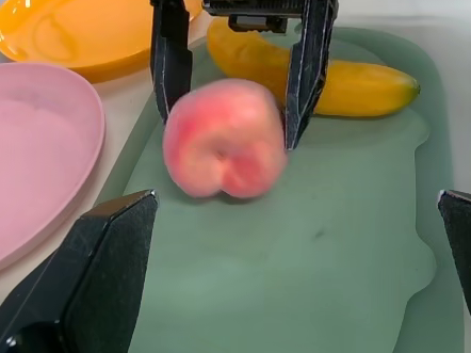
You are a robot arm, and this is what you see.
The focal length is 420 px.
Q: From the camera's viewpoint, on which side of the peach is the banana not located: left or right?
A) left
B) right
A: A) left
Q: After mirroring the image left-to-right, would the peach sit to the right or left of the banana?
A) right
B) left
A: A) right
